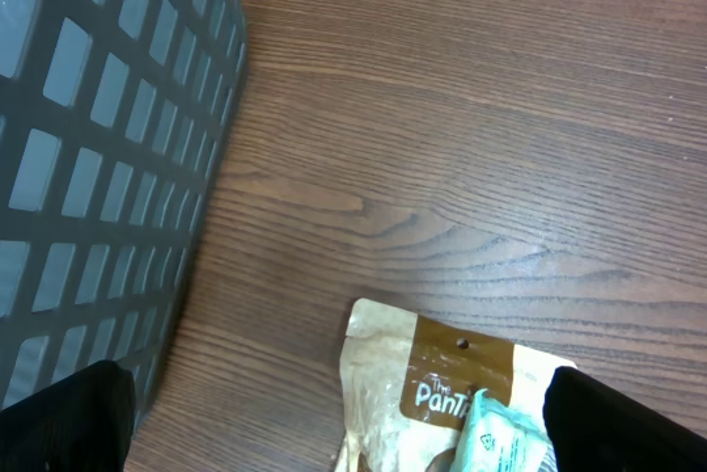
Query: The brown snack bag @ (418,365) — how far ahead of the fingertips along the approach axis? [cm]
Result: About 14 centimetres.
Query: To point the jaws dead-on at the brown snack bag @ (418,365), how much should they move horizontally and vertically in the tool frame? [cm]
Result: 5 centimetres to the right and 12 centimetres down.
